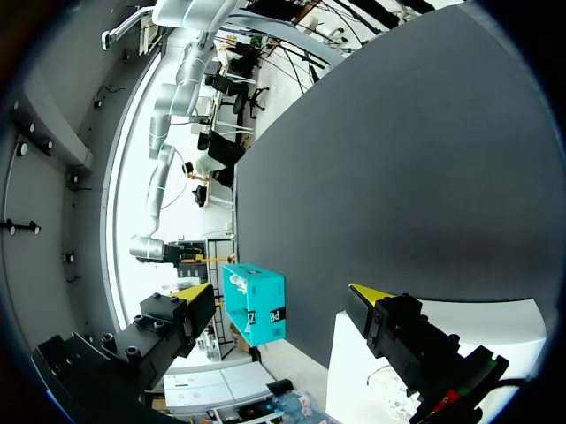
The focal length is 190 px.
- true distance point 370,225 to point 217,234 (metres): 3.23
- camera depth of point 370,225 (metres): 0.39
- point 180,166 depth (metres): 3.04
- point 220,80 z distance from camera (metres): 2.44
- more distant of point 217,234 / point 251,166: point 217,234
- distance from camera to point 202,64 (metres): 0.51
